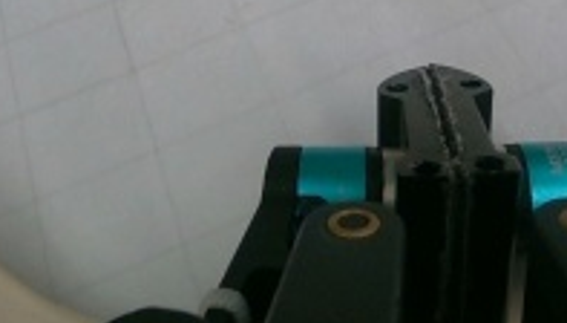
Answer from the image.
Operator: What's the camera's distance to point (228,281)?
Robot: From the look of it, point (228,281) is 3.0 inches from the camera.
Operator: What's the depth of point (447,93) in this frame?
Robot: The photo places point (447,93) at a depth of 3.5 inches.
Operator: What distance is point (300,162) from the camera at?
Robot: From the viewpoint of this photo, point (300,162) is 3.3 inches away.
Operator: closest to cam between point (133,197) and point (461,151)?
Robot: Checking point (133,197) against point (461,151), the one with less depth is point (461,151).
Operator: Could you work out the distance between point (447,93) and point (228,281)?
Robot: Point (447,93) and point (228,281) are 1.6 inches apart.
Operator: Now determine: point (476,180) or point (234,47), which is farther from the camera?
Robot: Of point (476,180) and point (234,47), the more distant from the viewpoint is point (234,47).
